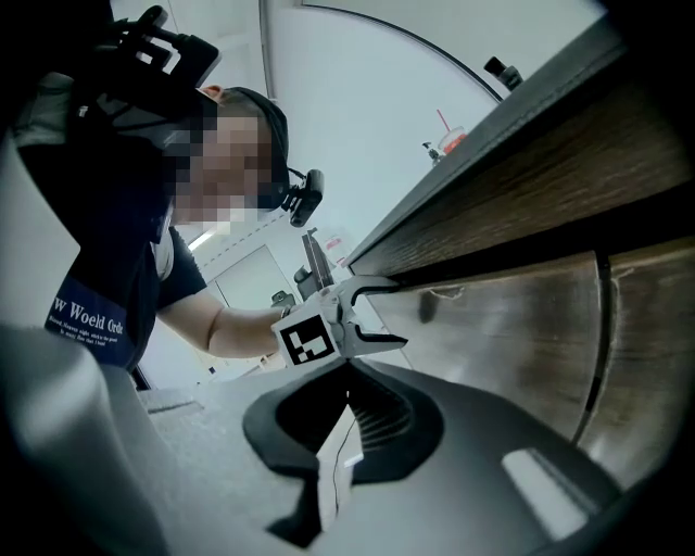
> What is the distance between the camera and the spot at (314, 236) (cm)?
176.6
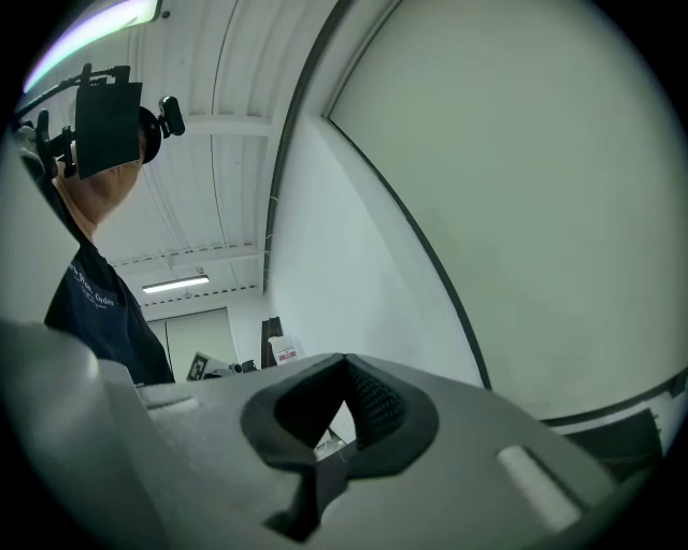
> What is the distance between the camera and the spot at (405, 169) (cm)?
53.2
